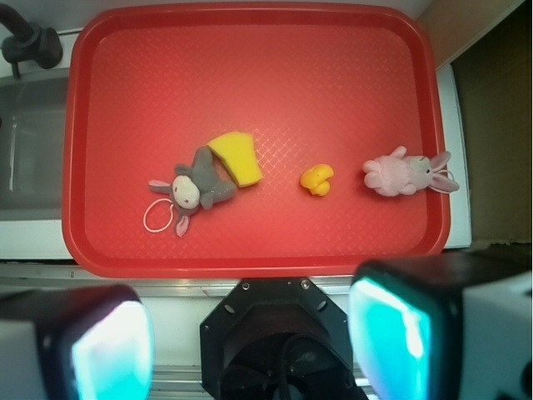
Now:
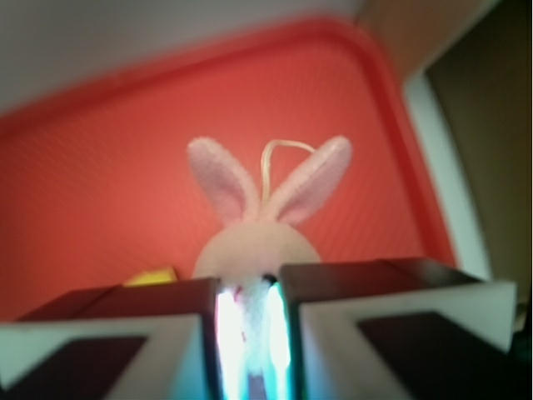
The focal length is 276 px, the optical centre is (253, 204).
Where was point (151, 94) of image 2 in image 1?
[263, 27]
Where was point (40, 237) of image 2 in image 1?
[158, 99]
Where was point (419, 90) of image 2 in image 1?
[448, 80]
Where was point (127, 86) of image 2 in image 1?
[248, 16]
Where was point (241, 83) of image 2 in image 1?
[326, 37]
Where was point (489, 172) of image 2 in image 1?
[483, 143]
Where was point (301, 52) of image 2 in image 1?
[373, 29]
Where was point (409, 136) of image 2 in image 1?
[433, 103]
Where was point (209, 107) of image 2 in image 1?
[301, 46]
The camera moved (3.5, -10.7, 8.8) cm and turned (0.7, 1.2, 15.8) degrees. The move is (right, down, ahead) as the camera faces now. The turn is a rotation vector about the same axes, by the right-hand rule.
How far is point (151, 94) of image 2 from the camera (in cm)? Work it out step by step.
In image 1: (263, 27)
Lens distortion: too large to triangulate
Depth ≈ 23.0 cm
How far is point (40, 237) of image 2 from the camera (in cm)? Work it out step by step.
In image 1: (158, 99)
Lens distortion: too large to triangulate
Depth ≈ 21.5 cm
